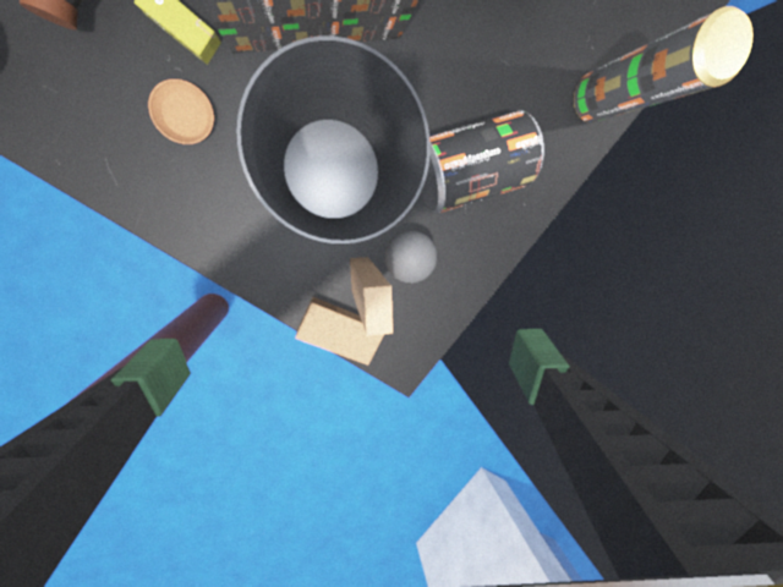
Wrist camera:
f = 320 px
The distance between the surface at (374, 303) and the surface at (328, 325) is 130 mm.
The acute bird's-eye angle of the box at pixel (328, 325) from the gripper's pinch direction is 28 deg.
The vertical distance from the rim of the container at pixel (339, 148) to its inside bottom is 148 mm.
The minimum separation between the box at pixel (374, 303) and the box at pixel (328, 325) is 24 mm.
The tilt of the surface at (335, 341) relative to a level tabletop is 0 deg.
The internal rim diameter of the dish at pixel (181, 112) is 50 mm.
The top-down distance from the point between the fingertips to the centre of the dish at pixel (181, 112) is 178 mm.
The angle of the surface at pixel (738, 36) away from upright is 90 deg.
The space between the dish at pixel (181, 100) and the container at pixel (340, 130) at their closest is 65 mm.
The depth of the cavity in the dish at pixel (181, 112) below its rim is 7 mm.
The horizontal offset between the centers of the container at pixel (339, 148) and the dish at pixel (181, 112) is 140 mm.
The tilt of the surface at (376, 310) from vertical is 90 deg.
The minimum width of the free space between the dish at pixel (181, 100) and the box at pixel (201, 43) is 23 mm.
